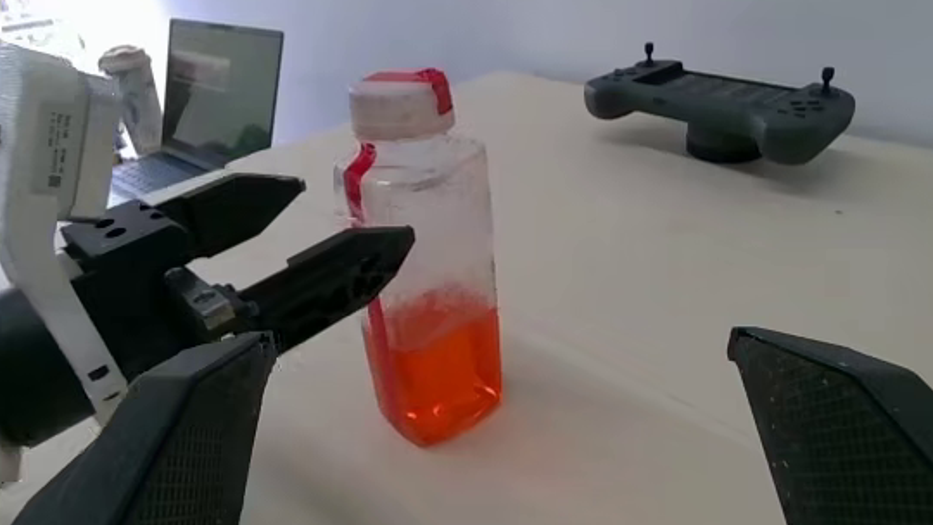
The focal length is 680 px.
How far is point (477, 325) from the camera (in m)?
0.309
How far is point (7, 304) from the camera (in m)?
0.203
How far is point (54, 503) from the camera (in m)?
0.061
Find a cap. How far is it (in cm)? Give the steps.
Pixel: (399, 106)
Edges: (352, 110), (452, 100)
Size in pixels = sqrt((452 - 352)^2 + (110 - 100)^2) = 100 px
Physical size ≈ 3.9 cm
Distance = focal length * physical size / size in pixels = 680 * 3.9 / 100 = 26.5 cm
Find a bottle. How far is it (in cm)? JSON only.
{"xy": [415, 175], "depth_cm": 26.6}
